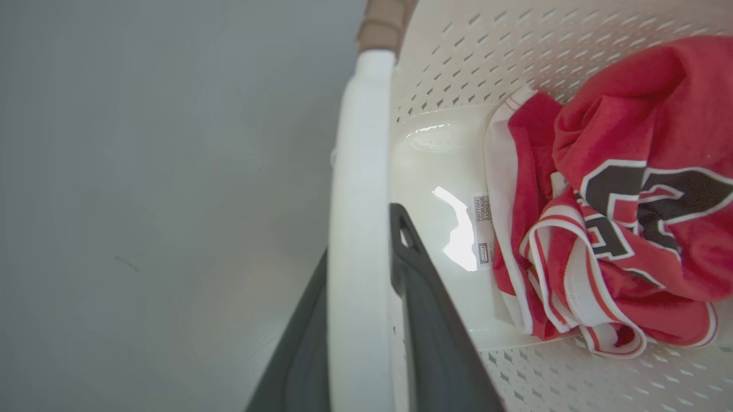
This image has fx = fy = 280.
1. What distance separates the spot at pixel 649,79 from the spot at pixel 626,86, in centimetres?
0.9 cm
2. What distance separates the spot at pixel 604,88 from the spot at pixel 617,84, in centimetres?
0.5 cm
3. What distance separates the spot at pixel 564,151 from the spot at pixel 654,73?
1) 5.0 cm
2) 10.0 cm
1
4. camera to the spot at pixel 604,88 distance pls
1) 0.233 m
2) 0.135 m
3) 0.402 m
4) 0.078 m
2
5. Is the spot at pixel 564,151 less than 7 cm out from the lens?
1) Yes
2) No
2
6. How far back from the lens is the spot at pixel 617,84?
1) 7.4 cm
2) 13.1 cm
2
